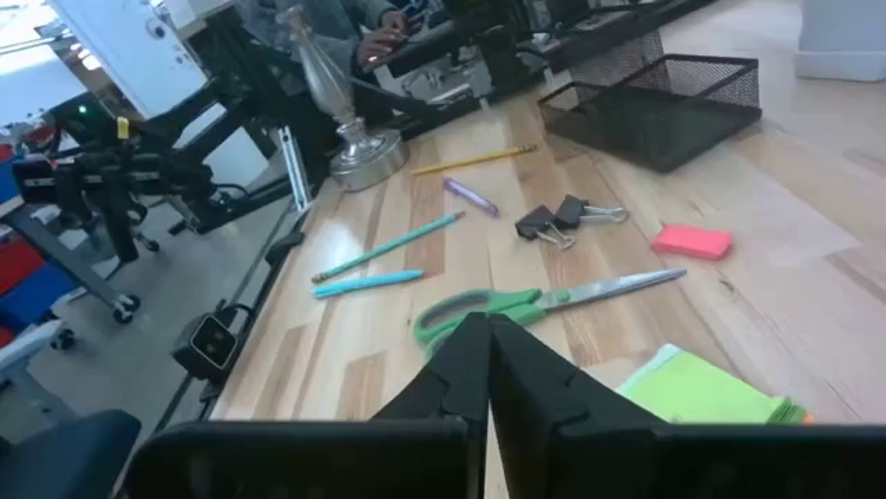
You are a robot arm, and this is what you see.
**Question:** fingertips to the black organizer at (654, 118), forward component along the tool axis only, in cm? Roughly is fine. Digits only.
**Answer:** 34

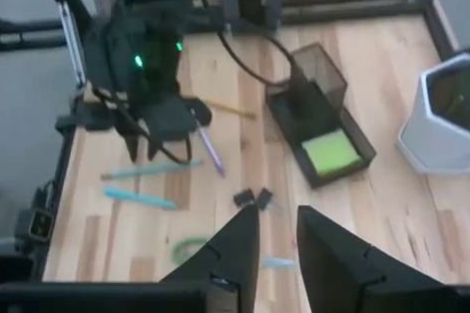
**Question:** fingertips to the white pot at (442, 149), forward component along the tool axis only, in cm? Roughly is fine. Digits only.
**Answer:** 34

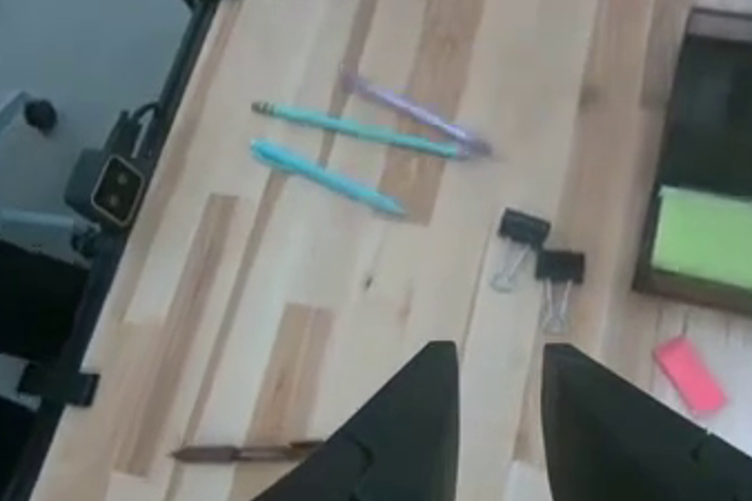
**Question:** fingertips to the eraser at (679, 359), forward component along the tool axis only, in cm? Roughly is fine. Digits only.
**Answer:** 31

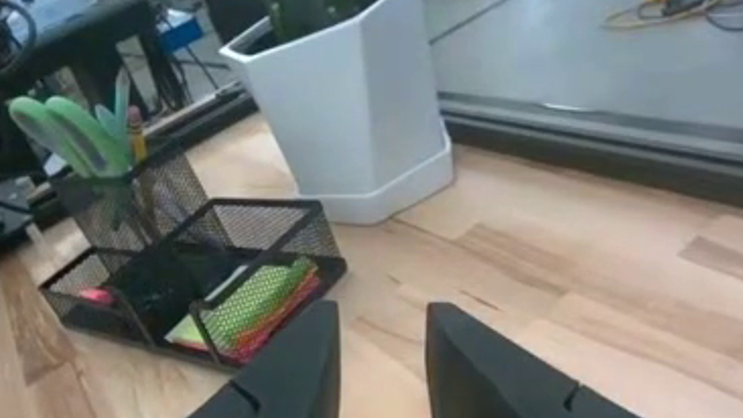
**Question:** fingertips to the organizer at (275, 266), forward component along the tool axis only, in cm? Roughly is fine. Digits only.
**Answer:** 27

